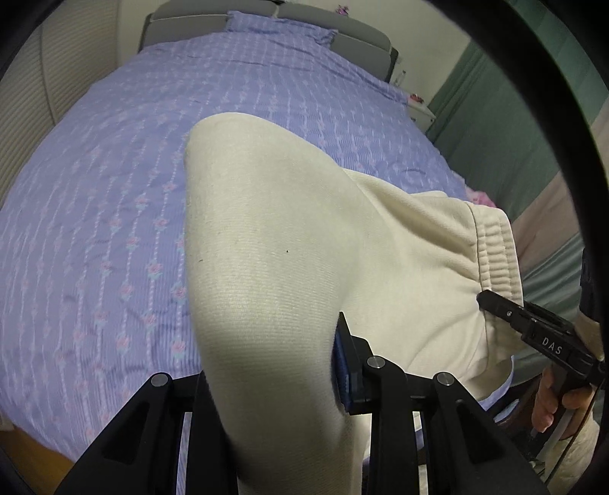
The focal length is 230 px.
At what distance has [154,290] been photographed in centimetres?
28.9

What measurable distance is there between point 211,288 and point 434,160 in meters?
0.994

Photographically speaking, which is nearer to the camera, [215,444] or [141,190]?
[215,444]

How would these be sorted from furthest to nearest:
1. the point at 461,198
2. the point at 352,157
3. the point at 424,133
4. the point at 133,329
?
the point at 424,133 → the point at 461,198 → the point at 352,157 → the point at 133,329

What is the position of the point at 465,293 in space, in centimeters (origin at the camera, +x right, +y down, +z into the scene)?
(16.0, 3.4, 18.7)

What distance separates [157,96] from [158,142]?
0.939ft

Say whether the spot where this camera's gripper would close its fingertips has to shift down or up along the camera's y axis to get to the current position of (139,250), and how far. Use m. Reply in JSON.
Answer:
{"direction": "up", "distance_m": 0.047}

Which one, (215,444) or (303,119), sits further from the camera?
(303,119)

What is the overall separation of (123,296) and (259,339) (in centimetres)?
32.8

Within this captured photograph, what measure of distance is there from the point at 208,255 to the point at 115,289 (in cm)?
32.3

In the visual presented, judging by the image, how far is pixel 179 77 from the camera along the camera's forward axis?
0.591 metres

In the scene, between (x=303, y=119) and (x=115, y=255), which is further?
(x=303, y=119)

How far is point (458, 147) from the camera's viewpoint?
132.2 centimetres

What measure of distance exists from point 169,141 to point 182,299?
38.3cm

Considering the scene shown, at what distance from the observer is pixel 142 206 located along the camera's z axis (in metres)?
0.343

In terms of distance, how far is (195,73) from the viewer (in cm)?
62.2

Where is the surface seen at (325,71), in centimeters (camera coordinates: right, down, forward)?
(12.1, -97.8, 93.2)

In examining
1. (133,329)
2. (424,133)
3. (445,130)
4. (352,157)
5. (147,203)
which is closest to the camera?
(133,329)

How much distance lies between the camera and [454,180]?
2.494 feet

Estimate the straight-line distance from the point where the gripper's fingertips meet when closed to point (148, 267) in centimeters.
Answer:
28.8

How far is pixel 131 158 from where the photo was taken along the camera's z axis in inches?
15.18

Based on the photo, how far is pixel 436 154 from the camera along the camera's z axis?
838mm

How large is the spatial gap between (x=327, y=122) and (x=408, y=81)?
1.688m

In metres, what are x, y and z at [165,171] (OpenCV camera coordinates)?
(-0.279, -0.178, 0.397)

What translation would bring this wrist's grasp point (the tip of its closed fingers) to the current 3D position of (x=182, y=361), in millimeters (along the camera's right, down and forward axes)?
(-165, 107, 139)

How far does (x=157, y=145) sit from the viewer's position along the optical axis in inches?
16.49

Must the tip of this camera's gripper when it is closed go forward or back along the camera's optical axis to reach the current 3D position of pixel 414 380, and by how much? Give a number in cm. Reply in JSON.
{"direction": "back", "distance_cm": 6.2}
